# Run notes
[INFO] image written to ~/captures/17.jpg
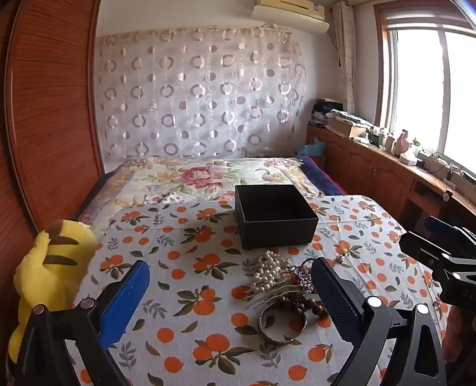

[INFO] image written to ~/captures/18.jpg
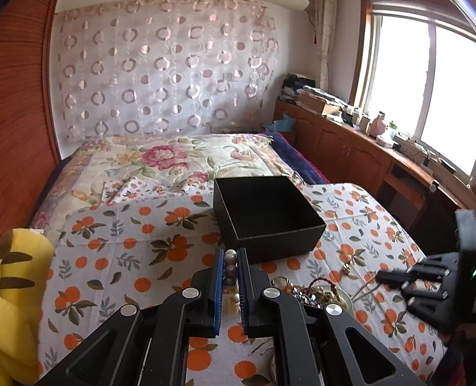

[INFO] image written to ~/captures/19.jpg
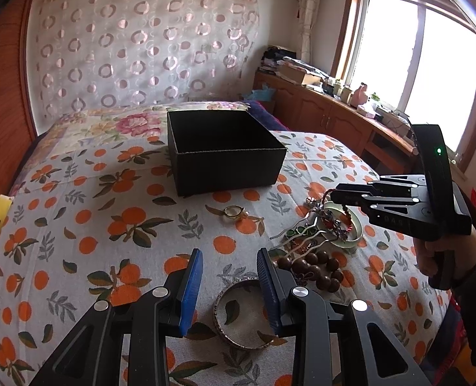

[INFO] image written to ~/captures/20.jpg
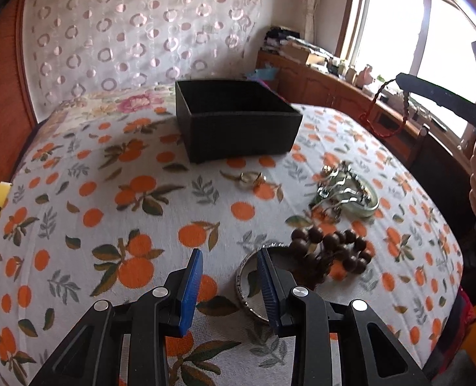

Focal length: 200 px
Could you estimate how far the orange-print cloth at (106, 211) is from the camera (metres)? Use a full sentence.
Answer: Measured from the camera, the orange-print cloth at (106, 211) is 0.15 metres away.
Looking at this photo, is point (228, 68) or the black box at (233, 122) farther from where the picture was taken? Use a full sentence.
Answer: Of point (228, 68) and the black box at (233, 122), the one with the larger depth is point (228, 68).
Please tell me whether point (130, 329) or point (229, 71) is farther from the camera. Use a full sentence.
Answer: Of the pair point (130, 329) and point (229, 71), the one farther out is point (229, 71).
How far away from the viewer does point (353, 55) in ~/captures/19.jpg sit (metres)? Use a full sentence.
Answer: The camera sees point (353, 55) in ~/captures/19.jpg at a depth of 1.40 metres.
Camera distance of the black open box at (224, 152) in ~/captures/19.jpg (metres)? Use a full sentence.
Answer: From where the picture was taken, the black open box at (224, 152) in ~/captures/19.jpg is about 0.20 metres away.
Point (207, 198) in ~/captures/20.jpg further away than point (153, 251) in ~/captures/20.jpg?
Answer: Yep
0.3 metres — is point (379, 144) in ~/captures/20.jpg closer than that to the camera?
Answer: Nope
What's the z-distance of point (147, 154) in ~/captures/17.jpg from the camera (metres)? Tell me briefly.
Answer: The camera is separated from point (147, 154) in ~/captures/17.jpg by 2.05 metres.
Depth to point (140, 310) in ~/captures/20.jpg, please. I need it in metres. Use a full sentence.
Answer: In camera coordinates, point (140, 310) in ~/captures/20.jpg has a depth of 0.06 metres.
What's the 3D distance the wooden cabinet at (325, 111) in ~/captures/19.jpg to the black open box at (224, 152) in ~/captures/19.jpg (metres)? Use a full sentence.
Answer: The black open box at (224, 152) in ~/captures/19.jpg lies at a distance from the wooden cabinet at (325, 111) in ~/captures/19.jpg of about 1.50 metres.
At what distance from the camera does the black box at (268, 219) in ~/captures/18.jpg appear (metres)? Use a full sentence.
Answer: Looking through the camera, the black box at (268, 219) in ~/captures/18.jpg is about 0.33 metres away.
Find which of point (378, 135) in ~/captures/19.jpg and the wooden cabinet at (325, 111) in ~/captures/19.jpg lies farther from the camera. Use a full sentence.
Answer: Given point (378, 135) in ~/captures/19.jpg and the wooden cabinet at (325, 111) in ~/captures/19.jpg, the farther one from the lens is the wooden cabinet at (325, 111) in ~/captures/19.jpg.
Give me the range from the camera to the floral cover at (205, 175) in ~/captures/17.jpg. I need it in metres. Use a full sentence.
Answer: Looking through the camera, the floral cover at (205, 175) in ~/captures/17.jpg is about 1.25 metres away.
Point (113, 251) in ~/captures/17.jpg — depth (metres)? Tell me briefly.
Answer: From the lens, point (113, 251) in ~/captures/17.jpg is about 0.29 metres away.
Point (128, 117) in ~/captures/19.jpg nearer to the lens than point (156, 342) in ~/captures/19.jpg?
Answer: Nope
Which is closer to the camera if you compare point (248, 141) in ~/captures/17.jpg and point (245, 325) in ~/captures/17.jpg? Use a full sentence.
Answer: Depth-wise, of point (248, 141) in ~/captures/17.jpg and point (245, 325) in ~/captures/17.jpg, the nearer is point (245, 325) in ~/captures/17.jpg.
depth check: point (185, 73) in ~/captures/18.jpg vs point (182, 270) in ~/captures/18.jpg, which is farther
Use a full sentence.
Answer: Ranking point (185, 73) in ~/captures/18.jpg and point (182, 270) in ~/captures/18.jpg by depth, the farther comes out as point (185, 73) in ~/captures/18.jpg.
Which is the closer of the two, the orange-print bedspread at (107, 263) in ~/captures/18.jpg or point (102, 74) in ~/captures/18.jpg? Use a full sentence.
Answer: In the comparison between the orange-print bedspread at (107, 263) in ~/captures/18.jpg and point (102, 74) in ~/captures/18.jpg, the closer to the camera is the orange-print bedspread at (107, 263) in ~/captures/18.jpg.
